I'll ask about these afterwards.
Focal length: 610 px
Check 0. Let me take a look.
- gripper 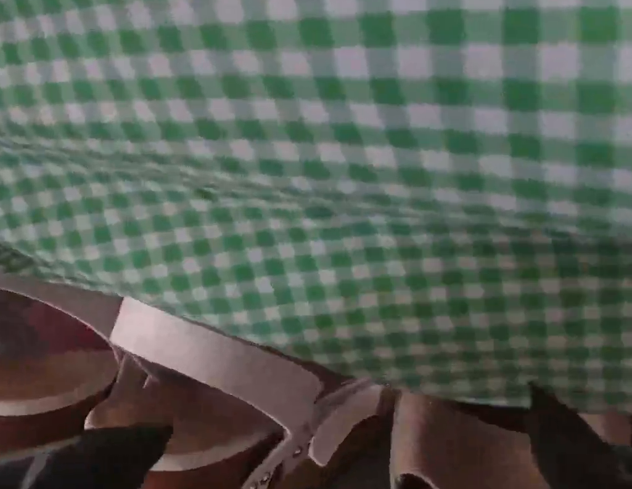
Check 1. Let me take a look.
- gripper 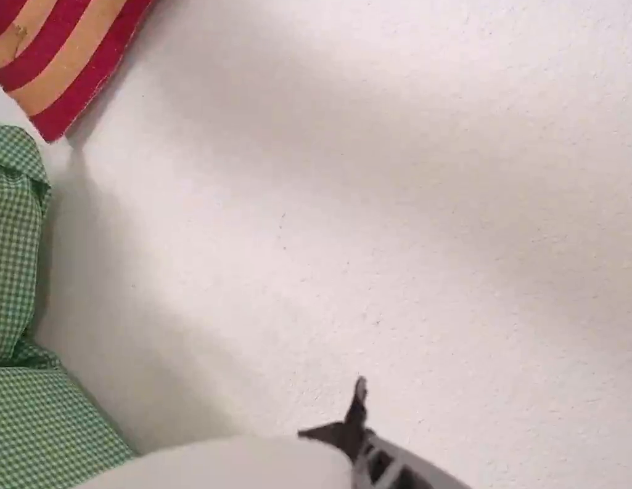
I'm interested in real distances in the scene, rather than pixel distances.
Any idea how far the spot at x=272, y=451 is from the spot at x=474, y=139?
Roughly 36.3 centimetres.

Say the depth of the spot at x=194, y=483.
The depth is 10.1 centimetres.

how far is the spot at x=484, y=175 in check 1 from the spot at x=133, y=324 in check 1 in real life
I get 33.1 centimetres.

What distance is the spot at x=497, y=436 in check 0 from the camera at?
Estimated at 20.0 centimetres.

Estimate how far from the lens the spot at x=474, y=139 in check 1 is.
I'd say 43.1 centimetres.

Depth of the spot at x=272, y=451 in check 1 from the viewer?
The depth is 10.9 centimetres.

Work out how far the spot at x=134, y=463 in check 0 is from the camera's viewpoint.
I'd estimate 10.6 centimetres.

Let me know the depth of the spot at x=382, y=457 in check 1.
About 11.6 centimetres.

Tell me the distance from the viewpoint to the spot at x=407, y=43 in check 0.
The camera is 6.6 centimetres from the spot at x=407, y=43 in check 0.

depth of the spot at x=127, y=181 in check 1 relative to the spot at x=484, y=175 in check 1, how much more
Roughly 14.3 centimetres.

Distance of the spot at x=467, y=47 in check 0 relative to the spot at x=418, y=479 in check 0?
Roughly 18.0 centimetres.

